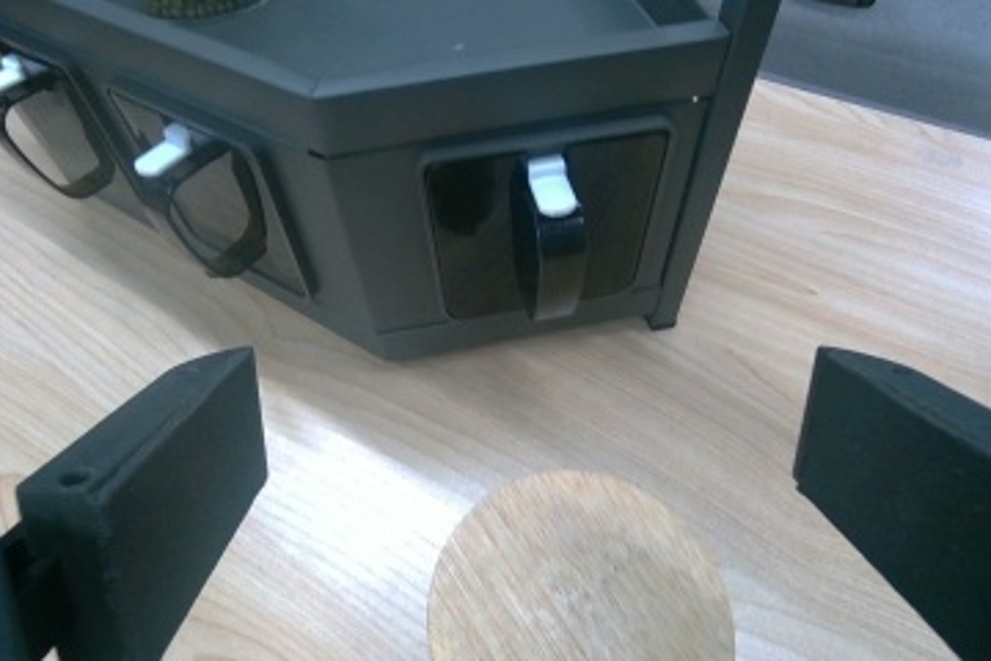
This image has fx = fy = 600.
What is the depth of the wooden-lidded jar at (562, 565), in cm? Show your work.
True size ≈ 6.4 cm
Endpoints: (436, 565), (711, 565)
Apparent size = 711 - 436 = 275 px
Distance from the camera = focal length * true size / apparent size = 600 * 6.4 / 275 = 14.0 cm
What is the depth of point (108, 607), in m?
0.060
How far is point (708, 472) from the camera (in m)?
0.242
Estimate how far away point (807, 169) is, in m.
0.353
